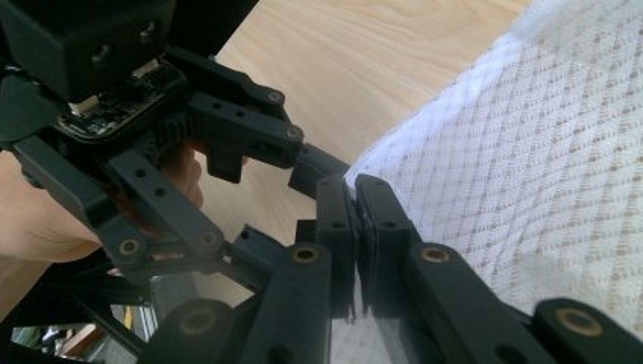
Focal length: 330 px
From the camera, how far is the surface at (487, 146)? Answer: Relative to the camera, the surface at (487, 146) sits at a depth of 5.9 inches.
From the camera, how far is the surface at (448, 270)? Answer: Relative to the camera, the surface at (448, 270) sits at a depth of 2.5 inches.
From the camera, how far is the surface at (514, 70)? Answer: Relative to the camera, the surface at (514, 70) sits at a depth of 5.8 inches.
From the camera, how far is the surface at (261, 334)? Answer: Relative to the camera, the surface at (261, 334) sits at a depth of 1.9 inches.
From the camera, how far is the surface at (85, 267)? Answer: Relative to the camera, the surface at (85, 267) sits at a depth of 48.9 inches.
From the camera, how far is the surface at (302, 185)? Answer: Relative to the camera, the surface at (302, 185) sits at a depth of 6.2 inches.
